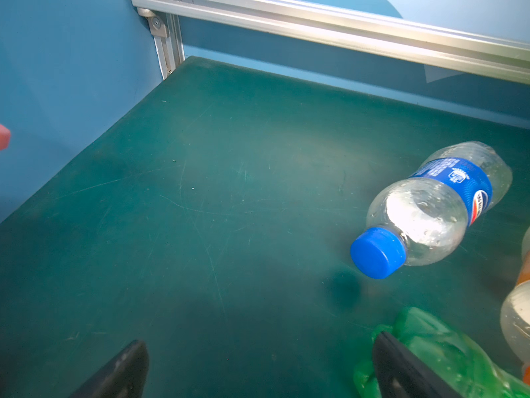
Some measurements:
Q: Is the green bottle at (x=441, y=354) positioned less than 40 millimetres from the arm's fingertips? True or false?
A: False.
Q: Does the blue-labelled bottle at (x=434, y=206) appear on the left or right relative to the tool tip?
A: Right.
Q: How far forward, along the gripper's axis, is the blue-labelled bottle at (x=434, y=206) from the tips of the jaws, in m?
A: 0.077 metres.
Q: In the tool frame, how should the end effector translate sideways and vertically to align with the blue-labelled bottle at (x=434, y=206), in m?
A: 0.125 metres to the right; 0.025 metres up.
